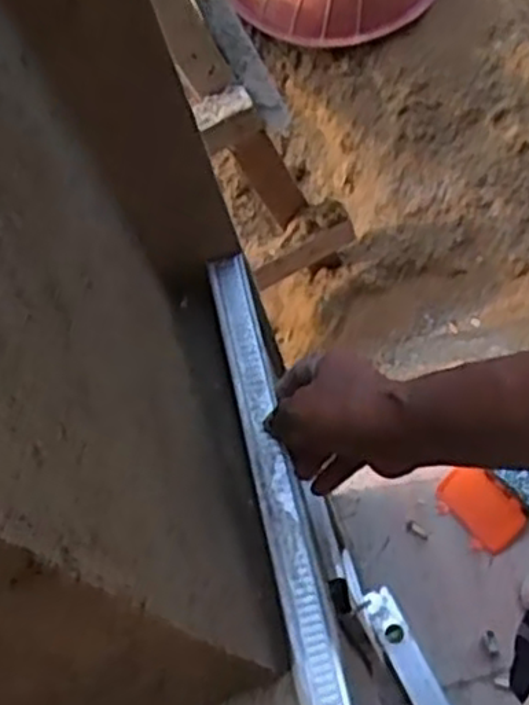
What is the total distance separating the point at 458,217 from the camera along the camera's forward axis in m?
1.548

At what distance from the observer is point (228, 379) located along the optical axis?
71.2 centimetres

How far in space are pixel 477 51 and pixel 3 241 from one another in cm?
145.0

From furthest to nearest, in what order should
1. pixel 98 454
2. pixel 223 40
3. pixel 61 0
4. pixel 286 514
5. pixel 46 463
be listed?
pixel 223 40, pixel 286 514, pixel 61 0, pixel 98 454, pixel 46 463

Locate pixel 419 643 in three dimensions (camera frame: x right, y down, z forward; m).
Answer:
(0.238, 0.441, 1.327)

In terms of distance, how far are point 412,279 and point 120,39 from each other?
3.550 feet

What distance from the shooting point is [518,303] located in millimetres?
1558

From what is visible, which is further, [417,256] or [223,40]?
[417,256]

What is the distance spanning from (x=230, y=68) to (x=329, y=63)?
1.489ft

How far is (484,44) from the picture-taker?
1583mm

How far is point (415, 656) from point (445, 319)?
575mm

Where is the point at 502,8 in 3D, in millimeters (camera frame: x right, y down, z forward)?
(444, -641, 1608)

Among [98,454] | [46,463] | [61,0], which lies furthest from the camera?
[61,0]

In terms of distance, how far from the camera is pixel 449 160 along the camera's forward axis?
155.0 cm

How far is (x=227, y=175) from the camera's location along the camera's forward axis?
1.549m

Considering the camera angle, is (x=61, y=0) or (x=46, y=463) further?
(x=61, y=0)

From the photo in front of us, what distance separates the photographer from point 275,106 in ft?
3.722

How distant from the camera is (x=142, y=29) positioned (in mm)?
534

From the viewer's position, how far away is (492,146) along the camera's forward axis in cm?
156.7

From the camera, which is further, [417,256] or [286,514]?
[417,256]

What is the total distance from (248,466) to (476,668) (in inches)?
31.93

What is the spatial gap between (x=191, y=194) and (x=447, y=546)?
0.907 m

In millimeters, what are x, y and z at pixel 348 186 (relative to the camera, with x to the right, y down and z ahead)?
(152, -296, 1564)
